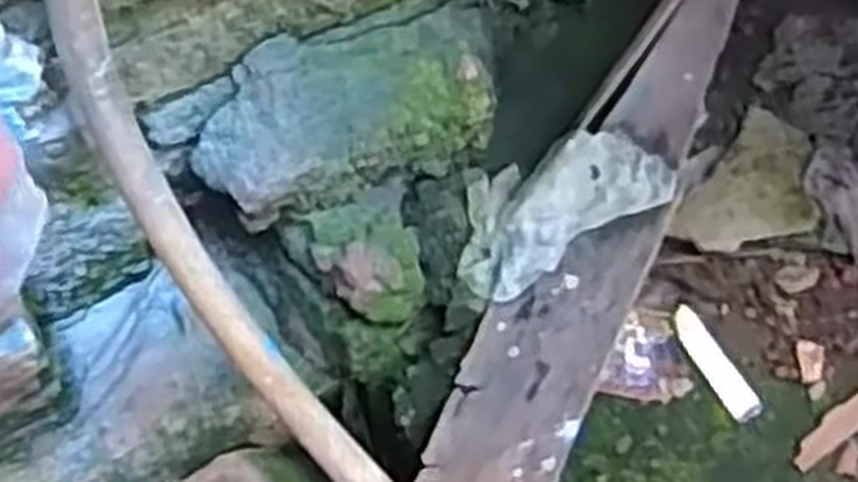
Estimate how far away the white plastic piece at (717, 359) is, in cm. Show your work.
Opposite edges: (675, 308), (753, 418)
Actual span ≈ 6.5 cm
Span in pixels = √((753 − 675)² + (418 − 308)²) = 135 px
Focal length ≈ 1150 px
Distance = focal length × actual span / span in pixels = 1150 × 6.5 / 135 = 55.4 cm
